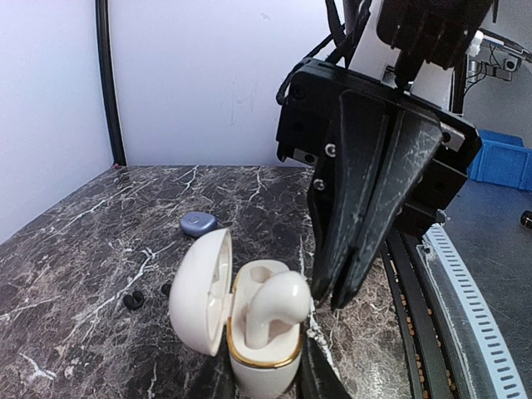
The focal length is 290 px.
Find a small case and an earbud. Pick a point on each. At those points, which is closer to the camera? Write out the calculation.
Small case: pixel (198, 223), depth ~ 43.8 cm
Earbud: pixel (274, 302), depth ~ 7.0 cm
Comparison: 7.0 < 43.8
Closer: earbud
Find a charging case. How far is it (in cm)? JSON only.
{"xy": [262, 366], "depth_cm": 6.6}
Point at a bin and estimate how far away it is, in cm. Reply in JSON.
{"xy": [503, 163], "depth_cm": 52.9}
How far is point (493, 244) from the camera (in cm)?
35.7
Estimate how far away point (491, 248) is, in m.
0.350
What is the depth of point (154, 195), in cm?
59.3
